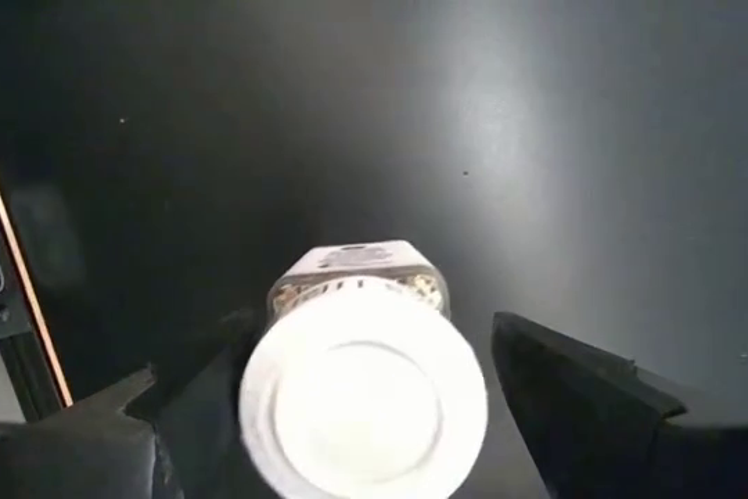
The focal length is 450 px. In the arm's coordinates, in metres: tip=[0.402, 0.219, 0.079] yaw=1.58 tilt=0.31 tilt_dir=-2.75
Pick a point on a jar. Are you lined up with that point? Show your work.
Jar: at (362, 368)
Where the gripper would land: (377, 329)
Error right in the image ≈ -0.002 m
Error up in the image ≈ 0.002 m
Image right, in the arm's axes = (cos(yaw), sin(yaw)) = (cos(1.58), sin(1.58)) = (-0.009, 1.000)
Image up, in the arm's axes = (-sin(yaw), cos(yaw)) = (-1.000, -0.009)
Move = error right × image right + error up × image up = -0.002 × (-0.009, 1.000) + 0.002 × (-1.000, -0.009) = (-0.002, -0.002) m
Goal = tip + move = (0.402, 0.219) + (-0.002, -0.002) = (0.400, 0.217) m
Length of the move = √((-0.002)² + (-0.002)²) = 0.003 m
Lined up (within 0.02 m)? 0.003 < 0.02, so yes
